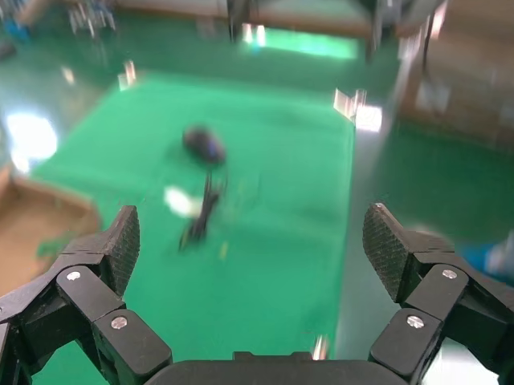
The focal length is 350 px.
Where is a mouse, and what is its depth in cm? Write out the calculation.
Pixel: (202, 143)
Edge pixels: (196, 155), (214, 135)
Span in the image = sqrt((214 - 196)**2 + (155 - 135)**2) = 27 px
Physical span ~ 5.0 cm
Distance from the camera = focal length * physical span / span in the image = 350 * 5.0 / 27 = 64.8 cm
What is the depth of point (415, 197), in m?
0.57
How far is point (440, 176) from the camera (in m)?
0.60
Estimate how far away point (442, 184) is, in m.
0.59
